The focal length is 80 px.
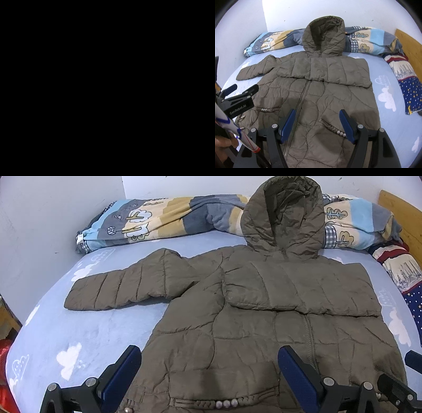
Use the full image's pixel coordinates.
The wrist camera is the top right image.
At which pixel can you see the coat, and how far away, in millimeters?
(318,93), 259 millimeters

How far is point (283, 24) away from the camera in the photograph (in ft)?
2.540

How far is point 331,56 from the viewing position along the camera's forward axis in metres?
0.423

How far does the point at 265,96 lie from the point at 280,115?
109mm

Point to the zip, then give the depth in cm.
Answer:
(300,103), 23.7 cm

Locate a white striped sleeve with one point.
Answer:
(234, 130)

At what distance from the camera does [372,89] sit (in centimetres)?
28.0

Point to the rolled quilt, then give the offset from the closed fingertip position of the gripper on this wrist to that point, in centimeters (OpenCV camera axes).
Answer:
(367, 41), offset (38.1, -39.5, 29.8)

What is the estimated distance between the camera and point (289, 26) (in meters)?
0.809

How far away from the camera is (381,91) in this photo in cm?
28.6

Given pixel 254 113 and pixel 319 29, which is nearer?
pixel 254 113

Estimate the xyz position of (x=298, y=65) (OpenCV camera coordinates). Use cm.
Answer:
(-8.0, -10.0, 32.1)

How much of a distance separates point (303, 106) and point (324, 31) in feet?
1.569

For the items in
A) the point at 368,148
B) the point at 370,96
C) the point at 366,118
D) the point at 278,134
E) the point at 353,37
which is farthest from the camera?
the point at 353,37

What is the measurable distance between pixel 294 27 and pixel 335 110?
3.754ft

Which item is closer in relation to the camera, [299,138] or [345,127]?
[345,127]

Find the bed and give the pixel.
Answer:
(396, 116)

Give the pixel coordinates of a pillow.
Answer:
(408, 85)

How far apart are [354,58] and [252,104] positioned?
44.2cm

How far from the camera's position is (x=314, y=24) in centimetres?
35.2

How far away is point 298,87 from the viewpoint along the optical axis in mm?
274

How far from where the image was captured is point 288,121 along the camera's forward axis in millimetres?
81

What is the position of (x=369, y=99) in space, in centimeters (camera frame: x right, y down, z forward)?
(18.7, 3.7, 23.7)
